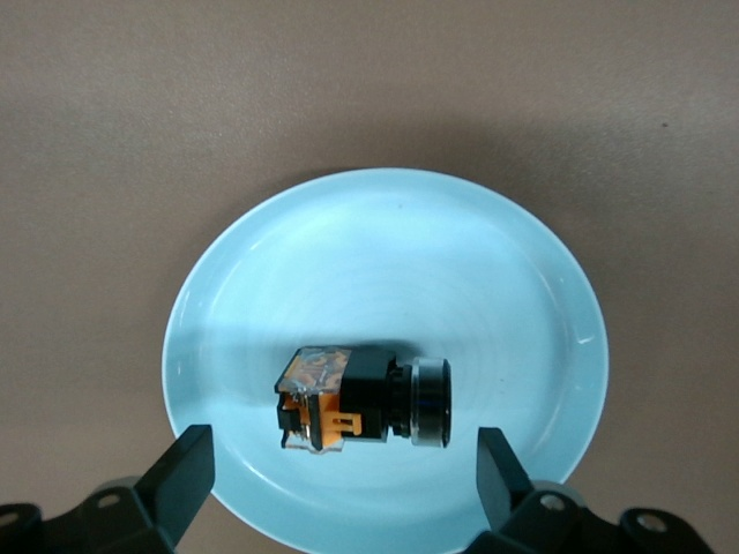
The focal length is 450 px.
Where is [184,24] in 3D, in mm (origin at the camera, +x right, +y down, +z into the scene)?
(-69, -94, 162)

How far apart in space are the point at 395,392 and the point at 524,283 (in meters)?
0.072

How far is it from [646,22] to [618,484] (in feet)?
0.699

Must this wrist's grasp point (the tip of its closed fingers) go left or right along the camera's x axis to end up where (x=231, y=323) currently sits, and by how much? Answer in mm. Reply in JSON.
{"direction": "left", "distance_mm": 51}

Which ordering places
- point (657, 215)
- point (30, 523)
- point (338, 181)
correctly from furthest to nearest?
point (657, 215)
point (338, 181)
point (30, 523)

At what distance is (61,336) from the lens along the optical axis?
0.652 feet

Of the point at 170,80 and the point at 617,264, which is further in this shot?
the point at 617,264

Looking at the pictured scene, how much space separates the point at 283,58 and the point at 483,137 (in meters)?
0.082

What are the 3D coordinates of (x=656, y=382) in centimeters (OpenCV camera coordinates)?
(13.5, 4.8, 21.2)

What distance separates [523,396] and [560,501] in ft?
0.347

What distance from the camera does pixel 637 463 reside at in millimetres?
226

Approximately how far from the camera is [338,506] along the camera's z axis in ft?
0.734

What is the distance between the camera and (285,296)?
19.3cm

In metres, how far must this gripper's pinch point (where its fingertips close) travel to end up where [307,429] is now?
0.019

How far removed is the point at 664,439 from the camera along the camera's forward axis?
0.222 meters

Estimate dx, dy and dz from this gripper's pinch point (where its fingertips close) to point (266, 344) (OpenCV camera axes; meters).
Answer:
(-0.038, -0.034, 0.036)

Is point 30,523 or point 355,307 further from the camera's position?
point 355,307

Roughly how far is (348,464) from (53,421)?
0.467 feet

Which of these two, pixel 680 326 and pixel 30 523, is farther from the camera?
pixel 680 326

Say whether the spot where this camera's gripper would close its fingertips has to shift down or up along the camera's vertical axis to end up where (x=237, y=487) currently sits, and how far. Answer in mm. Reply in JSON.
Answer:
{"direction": "down", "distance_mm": 35}

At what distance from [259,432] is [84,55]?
0.171 meters

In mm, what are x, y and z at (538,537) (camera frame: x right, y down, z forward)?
(34, 52, 90)

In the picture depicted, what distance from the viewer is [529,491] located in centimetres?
11.5

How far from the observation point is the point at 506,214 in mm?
170

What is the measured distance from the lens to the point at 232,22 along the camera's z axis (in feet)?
0.532

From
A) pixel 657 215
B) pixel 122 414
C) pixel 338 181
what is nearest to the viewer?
pixel 338 181

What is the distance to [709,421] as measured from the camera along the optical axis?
21.9 centimetres
